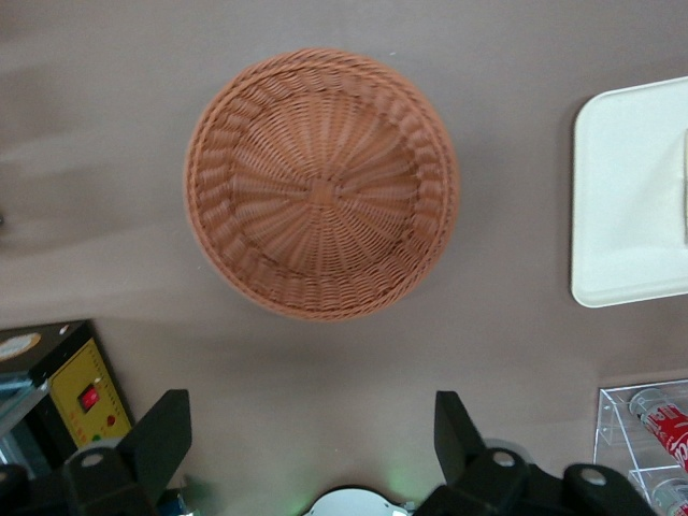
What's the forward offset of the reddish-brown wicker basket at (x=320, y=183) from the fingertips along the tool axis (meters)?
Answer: 0.337
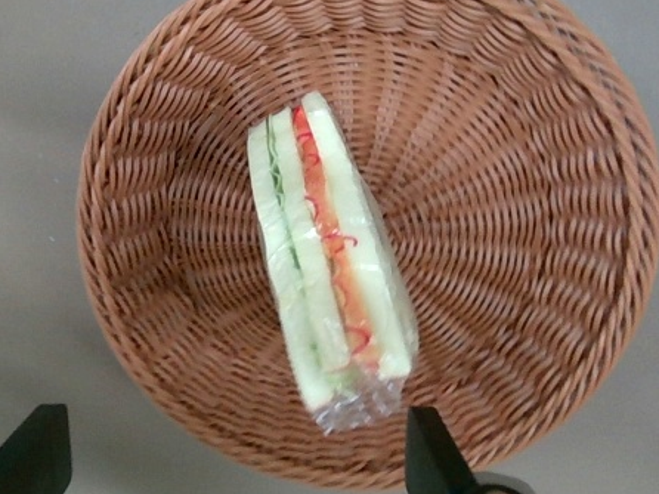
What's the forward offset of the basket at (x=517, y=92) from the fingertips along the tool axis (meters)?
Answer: 0.150
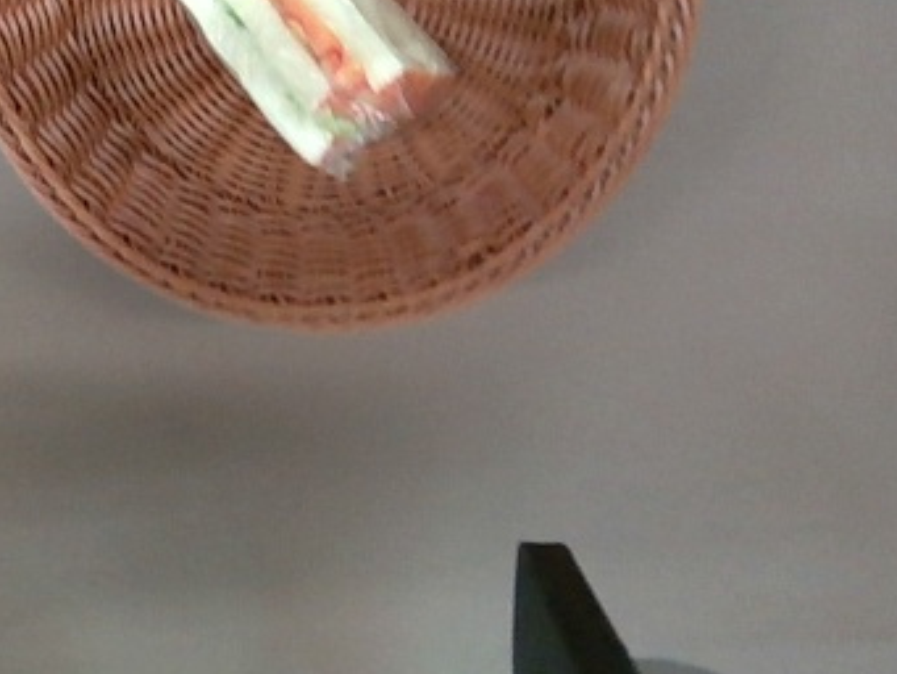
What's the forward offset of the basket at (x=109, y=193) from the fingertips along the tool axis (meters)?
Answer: 0.291
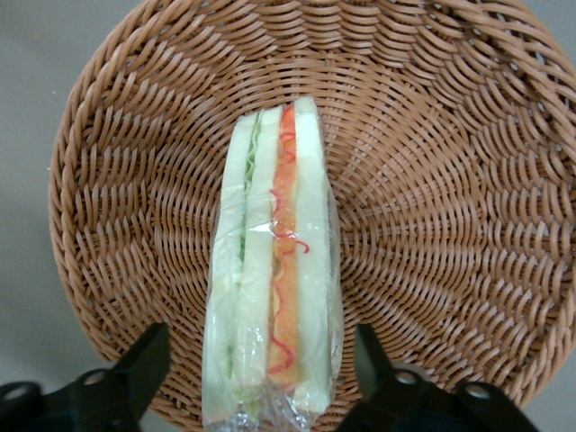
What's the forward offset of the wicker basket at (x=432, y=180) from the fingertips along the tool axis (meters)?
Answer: 0.054
